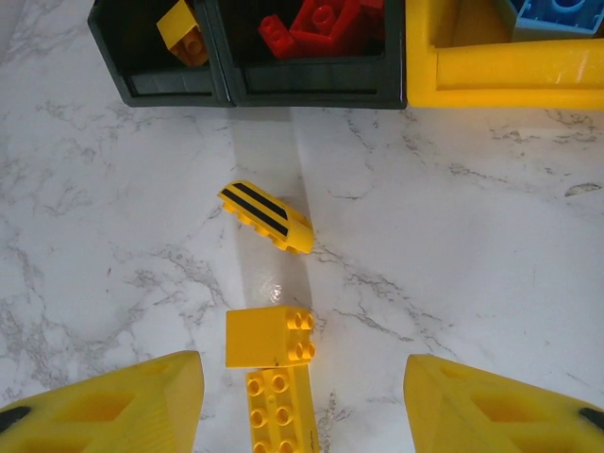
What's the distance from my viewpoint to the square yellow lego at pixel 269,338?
about 7.8 in
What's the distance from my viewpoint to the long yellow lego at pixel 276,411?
about 7.7 in
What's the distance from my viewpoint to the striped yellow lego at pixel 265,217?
about 8.7 in
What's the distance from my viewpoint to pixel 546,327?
about 6.8 in
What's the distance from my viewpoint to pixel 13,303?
about 14.4 in
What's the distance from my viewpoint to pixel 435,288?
about 7.8 in
